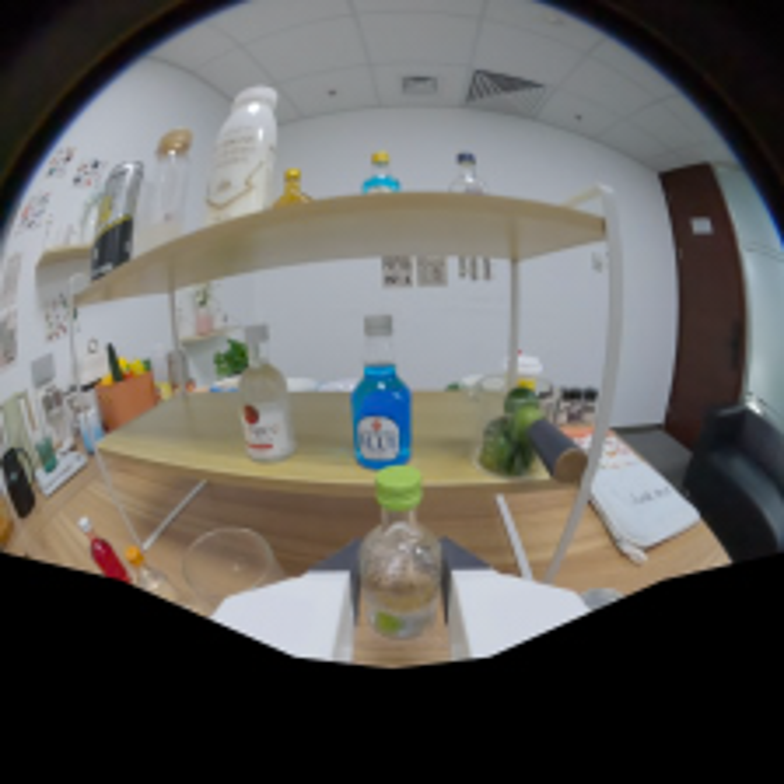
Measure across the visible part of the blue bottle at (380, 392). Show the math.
True size ≈ 3.3 cm
Edges: (355, 392), (407, 392)
Size in pixels = 407 - 355 = 52 px
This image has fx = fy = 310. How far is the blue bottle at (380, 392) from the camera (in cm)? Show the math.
Depth = focal length * true size / size in pixels = 310 * 3.3 / 52 = 19.7 cm
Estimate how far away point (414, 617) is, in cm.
10.2
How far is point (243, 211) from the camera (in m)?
0.156
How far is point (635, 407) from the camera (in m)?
1.999
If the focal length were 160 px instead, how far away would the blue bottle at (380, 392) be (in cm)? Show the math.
Depth = focal length * true size / size in pixels = 160 * 3.3 / 52 = 10.2 cm
